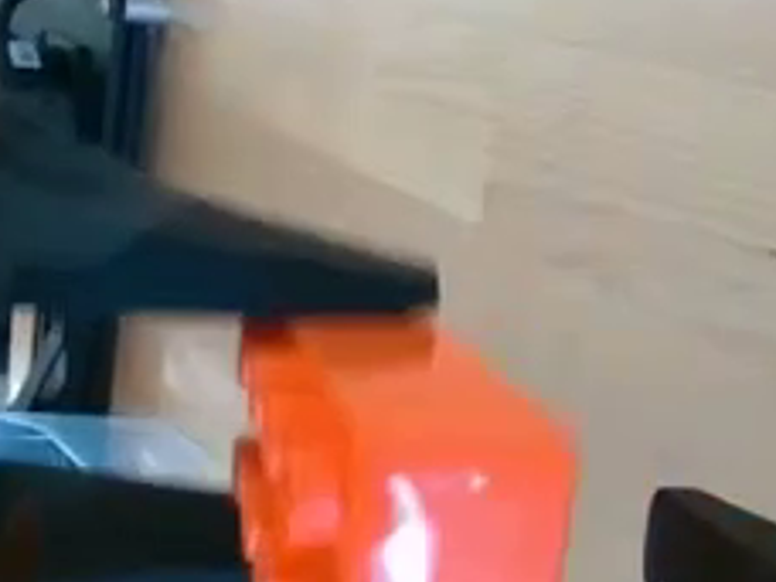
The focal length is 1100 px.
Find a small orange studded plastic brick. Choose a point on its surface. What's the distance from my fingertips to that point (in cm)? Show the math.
Where the fingertips would meet: at (365, 522), depth ~ 10.9 cm
Small orange studded plastic brick: at (403, 467), depth ~ 9.6 cm
Forward = object depth - fingertip depth = 9.6 - 10.9 = -1.3 cm
Right of the fingertips ~ 0.2 cm
Down from the fingertips ~ -0.7 cm
Straight-line distance = sqrt(forward**2 + right**2 + down**2) = sqrt((-1.3)**2 + 0.2**2 + (-0.7)**2) = 1.5 cm
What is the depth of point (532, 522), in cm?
9.8
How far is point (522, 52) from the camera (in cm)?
25.6
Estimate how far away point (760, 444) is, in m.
0.199
